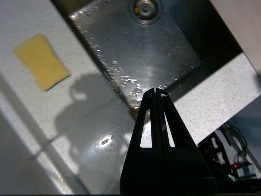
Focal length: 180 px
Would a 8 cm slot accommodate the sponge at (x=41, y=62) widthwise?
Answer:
yes
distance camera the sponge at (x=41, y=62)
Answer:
34.0 cm
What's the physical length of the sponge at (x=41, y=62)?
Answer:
10.2 cm
